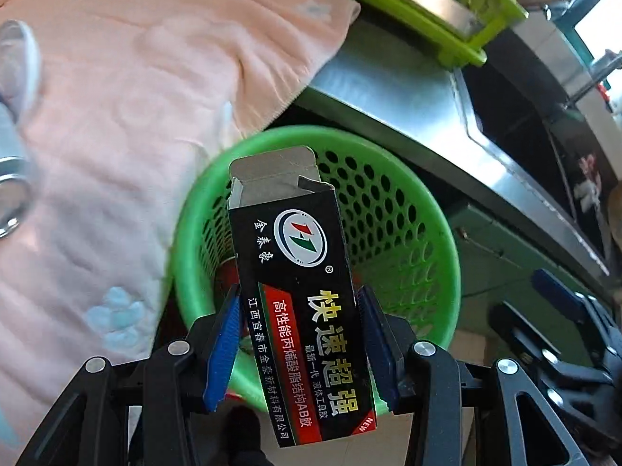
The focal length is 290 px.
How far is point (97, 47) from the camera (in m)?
0.183
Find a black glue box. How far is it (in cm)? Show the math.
Position in the image: (300, 291)
Opposite edges: (243, 306), (353, 285)
Span in pixels = √((353 - 243)² + (306 - 285)²) = 112 px
Real span ≈ 4.4 cm
Distance = focal length · real span / span in pixels = 290 · 4.4 / 112 = 11.4 cm
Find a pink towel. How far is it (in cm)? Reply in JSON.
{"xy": [120, 68], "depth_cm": 18.4}
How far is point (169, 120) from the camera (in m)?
0.185
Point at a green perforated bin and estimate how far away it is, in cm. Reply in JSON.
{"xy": [400, 215], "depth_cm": 33.2}
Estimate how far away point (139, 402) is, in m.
0.062
